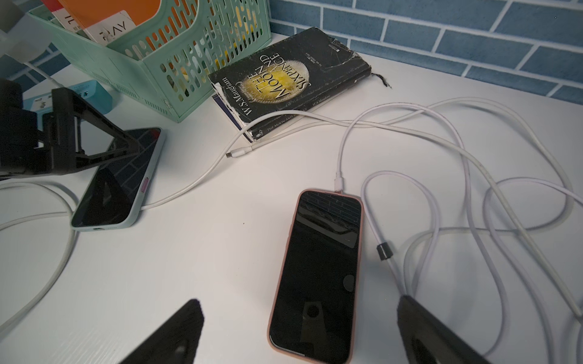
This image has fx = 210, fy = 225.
From the lens, the pink-cased phone at (322,267) is about 8.0 inches away.
In the photo, the pink-cased phone at (322,267) is found to the right of the gripper.
The in-plane displacement between the gripper axis and the book at (290,82) amounts to 0.3 inches left and 3.3 inches up.
Depth-wise, along the approach, the book at (290,82) lies in front of the fingers by 11.4 inches.
